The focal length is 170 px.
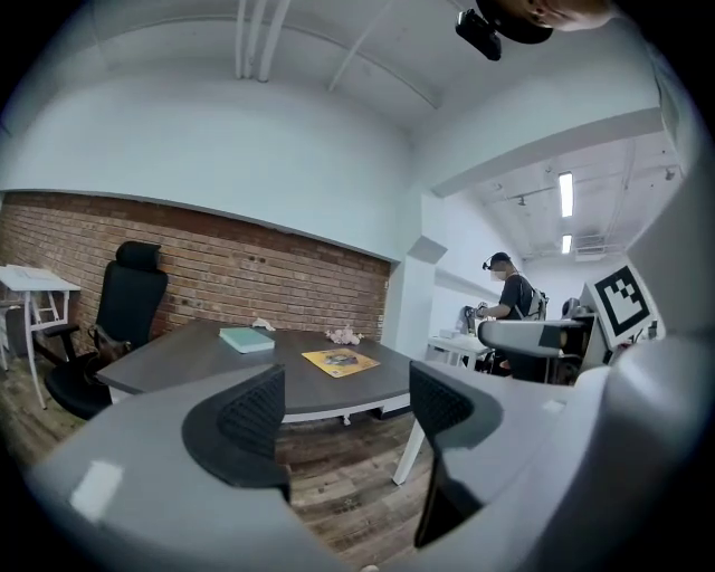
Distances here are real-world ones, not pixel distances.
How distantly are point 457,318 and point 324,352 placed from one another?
2.159 m

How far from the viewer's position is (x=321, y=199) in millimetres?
1107

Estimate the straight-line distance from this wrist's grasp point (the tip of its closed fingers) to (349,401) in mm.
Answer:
427

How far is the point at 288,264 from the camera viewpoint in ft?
3.690

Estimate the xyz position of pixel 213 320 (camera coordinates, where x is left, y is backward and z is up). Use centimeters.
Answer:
(89.5, -86.9, -22.7)

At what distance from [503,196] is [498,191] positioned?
0.180 m

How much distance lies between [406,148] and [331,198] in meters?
1.329

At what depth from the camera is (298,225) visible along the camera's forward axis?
1.030 m

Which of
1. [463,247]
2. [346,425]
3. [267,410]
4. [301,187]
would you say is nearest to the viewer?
[267,410]

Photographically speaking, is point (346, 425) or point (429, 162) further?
point (429, 162)

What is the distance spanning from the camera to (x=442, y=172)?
51.06 inches

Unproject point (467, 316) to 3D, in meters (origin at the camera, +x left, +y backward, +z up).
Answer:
(-1.652, -2.210, -0.483)

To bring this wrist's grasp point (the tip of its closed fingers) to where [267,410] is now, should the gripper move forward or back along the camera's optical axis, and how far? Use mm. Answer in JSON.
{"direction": "back", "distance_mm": 46}

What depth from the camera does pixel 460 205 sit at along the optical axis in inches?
83.66

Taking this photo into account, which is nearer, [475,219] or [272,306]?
[272,306]

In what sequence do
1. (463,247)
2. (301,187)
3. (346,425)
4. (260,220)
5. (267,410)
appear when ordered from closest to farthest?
(267,410) → (260,220) → (301,187) → (346,425) → (463,247)

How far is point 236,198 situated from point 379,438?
2030 millimetres

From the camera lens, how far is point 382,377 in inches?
24.13

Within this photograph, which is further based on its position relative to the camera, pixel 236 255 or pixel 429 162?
pixel 429 162

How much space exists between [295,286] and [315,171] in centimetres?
85.8

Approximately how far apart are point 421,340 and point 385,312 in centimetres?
43.5

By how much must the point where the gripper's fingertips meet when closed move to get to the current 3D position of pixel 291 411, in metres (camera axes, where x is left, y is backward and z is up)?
(0.168, -0.234, -0.263)

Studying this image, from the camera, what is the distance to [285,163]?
3.210ft

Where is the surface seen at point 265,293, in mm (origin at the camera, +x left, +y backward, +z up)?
(602, -1043, -61)

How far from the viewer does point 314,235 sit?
1.090 meters

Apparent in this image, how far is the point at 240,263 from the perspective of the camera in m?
0.967

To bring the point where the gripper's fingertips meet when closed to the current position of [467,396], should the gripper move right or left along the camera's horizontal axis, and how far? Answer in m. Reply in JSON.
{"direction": "right", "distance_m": 0.033}
